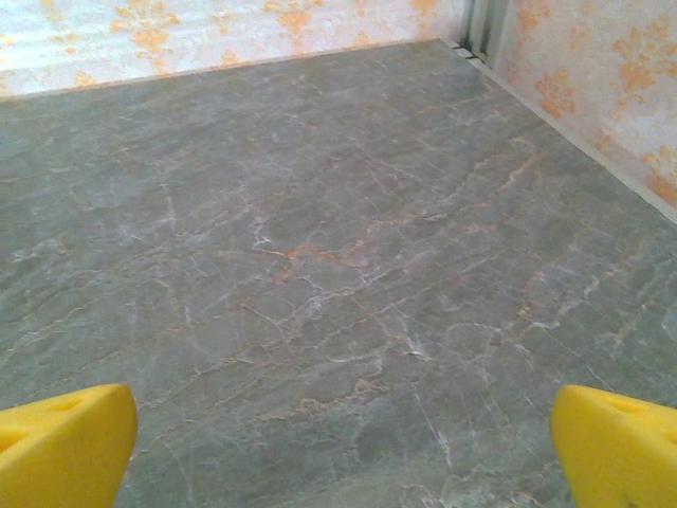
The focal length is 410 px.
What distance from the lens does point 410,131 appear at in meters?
0.30

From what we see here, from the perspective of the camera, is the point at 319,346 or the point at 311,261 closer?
the point at 319,346

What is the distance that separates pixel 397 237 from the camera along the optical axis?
0.742 ft

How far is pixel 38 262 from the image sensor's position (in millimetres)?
221

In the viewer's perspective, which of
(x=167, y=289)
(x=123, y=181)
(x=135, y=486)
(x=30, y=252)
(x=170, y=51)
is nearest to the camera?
(x=135, y=486)

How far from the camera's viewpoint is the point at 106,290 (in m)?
0.21

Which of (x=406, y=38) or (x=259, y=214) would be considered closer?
(x=259, y=214)

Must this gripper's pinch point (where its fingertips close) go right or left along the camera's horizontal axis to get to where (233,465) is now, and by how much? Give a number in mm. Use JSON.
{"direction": "left", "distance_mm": 40}

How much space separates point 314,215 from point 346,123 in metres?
0.11

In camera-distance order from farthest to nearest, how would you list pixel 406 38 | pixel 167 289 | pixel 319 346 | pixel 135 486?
pixel 406 38
pixel 167 289
pixel 319 346
pixel 135 486

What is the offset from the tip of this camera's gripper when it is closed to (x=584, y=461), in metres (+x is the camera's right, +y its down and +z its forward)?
(0.049, 0.008, -0.010)

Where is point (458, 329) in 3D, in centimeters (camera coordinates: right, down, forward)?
(5.2, 3.5, 18.4)

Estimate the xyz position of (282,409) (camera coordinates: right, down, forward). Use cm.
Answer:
(-2.3, 6.2, 16.2)

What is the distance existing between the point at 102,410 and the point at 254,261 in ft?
0.44

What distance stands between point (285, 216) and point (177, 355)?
0.321 feet

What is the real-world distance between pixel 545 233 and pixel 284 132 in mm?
192

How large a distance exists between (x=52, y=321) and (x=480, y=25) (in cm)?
47.6

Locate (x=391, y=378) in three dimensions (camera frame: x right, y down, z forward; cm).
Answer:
(2.0, 5.2, 16.9)

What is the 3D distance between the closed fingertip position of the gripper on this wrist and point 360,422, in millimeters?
71

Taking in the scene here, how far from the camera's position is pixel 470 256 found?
0.706 ft

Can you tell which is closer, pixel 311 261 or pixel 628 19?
pixel 311 261

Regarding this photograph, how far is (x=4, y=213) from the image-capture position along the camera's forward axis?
0.25m

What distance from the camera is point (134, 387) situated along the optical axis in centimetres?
16.9

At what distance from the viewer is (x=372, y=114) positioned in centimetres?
32.1

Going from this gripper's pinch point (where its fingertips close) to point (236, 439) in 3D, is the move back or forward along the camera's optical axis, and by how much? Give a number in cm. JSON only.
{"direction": "forward", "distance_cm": 6.1}

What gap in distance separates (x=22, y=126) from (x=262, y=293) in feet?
0.91

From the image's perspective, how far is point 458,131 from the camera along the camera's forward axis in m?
0.30
